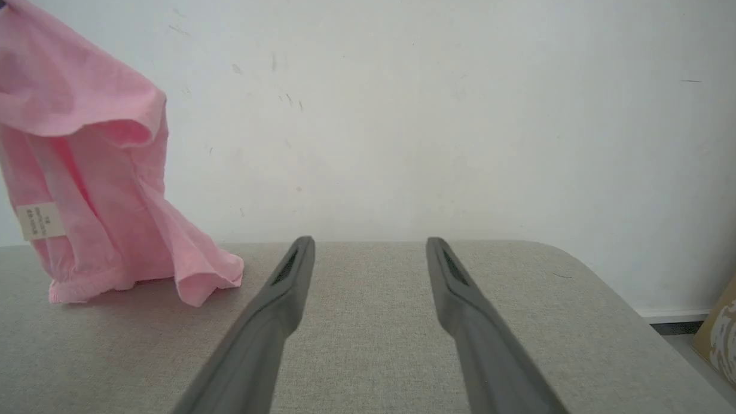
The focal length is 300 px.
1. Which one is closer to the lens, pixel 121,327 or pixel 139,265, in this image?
pixel 121,327
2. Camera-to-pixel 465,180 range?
53.9 cm
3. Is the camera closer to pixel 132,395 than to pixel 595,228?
yes
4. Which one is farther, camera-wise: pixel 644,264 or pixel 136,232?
pixel 644,264
